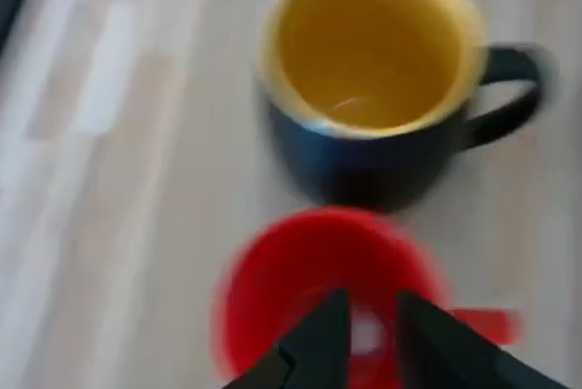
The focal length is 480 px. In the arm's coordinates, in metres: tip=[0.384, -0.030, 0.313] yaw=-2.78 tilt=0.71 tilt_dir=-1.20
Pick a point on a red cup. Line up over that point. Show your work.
Red cup: pixel (330, 248)
Going straight down, the gripper lands at: (346, 379)
Offset right in the picture ≈ -0.011 m
Offset up in the picture ≈ 0.047 m
Picture right, in the arm's axes = (cos(yaw), sin(yaw)) = (cos(-2.78), sin(-2.78)) = (-0.935, -0.354)
Picture up, in the arm's axes = (-sin(yaw), cos(yaw)) = (0.354, -0.935)
Move = offset right × picture right + offset up × picture up = -0.011 × (-0.935, -0.354) + 0.047 × (0.354, -0.935) = (0.027, -0.040) m
New position = tip + move = (0.384, -0.030) + (0.027, -0.040) = (0.411, -0.070) m
Length of the move = √(0.027² + (-0.040)²) = 0.048 m
Already lined up (within 0.02 m)? 0.048 ≥ 0.02, so no
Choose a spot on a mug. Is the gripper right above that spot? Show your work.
Mug: pixel (376, 62)
Going straight down, the gripper lands at: (346, 379)
Offset right in the picture ≈ 0.012 m
Offset up in the picture ≈ 0.141 m
Picture right, in the arm's axes = (cos(yaw), sin(yaw)) = (cos(-2.78), sin(-2.78)) = (-0.935, -0.354)
Picture up, in the arm's axes = (-sin(yaw), cos(yaw)) = (0.354, -0.935)
Move = offset right × picture right + offset up × picture up = 0.012 × (-0.935, -0.354) + 0.141 × (0.354, -0.935) = (0.039, -0.136) m
New position = tip + move = (0.384, -0.030) + (0.039, -0.136) = (0.423, -0.166) m
Length of the move = √(0.039² + (-0.136)²) = 0.141 m
Lined up (within 0.02 m)? 0.141 ≥ 0.02, so no
